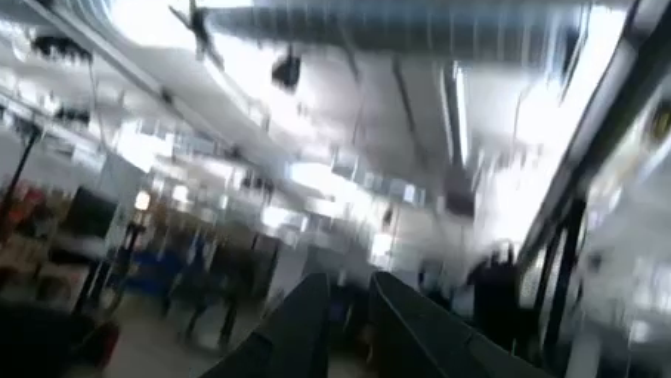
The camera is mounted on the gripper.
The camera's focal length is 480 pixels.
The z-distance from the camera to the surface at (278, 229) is 471.1 centimetres.
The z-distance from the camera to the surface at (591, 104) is 256.2 centimetres.
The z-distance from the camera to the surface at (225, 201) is 474.3 centimetres.
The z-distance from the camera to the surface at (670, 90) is 243.4 centimetres.
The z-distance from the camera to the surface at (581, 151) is 283.3 centimetres.
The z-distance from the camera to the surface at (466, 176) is 374.5 centimetres.
